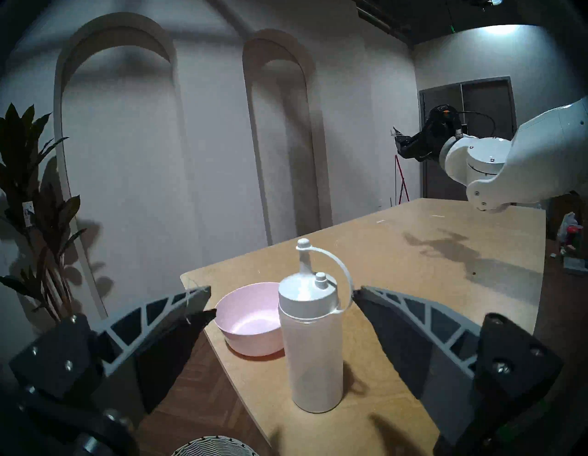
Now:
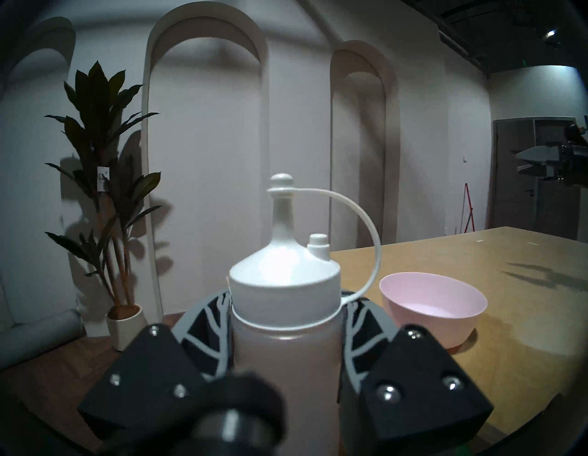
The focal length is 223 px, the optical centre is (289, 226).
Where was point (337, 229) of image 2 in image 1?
[275, 223]
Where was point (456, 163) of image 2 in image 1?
[384, 138]
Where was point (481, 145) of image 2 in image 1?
[409, 117]
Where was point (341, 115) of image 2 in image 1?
[263, 106]
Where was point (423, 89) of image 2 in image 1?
[342, 70]
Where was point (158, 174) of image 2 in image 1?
[77, 197]
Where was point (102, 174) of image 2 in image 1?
[27, 209]
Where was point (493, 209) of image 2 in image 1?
[426, 175]
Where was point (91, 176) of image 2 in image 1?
[19, 213]
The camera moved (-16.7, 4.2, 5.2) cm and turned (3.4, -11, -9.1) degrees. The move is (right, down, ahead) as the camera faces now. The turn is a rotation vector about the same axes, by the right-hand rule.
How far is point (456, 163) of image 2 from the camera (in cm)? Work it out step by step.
Same point in image 1: (384, 138)
Lens distortion: too large to triangulate
Depth ≈ 271.0 cm
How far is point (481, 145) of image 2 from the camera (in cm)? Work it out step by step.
Same point in image 1: (409, 117)
Lens distortion: too large to triangulate
Depth ≈ 297.5 cm
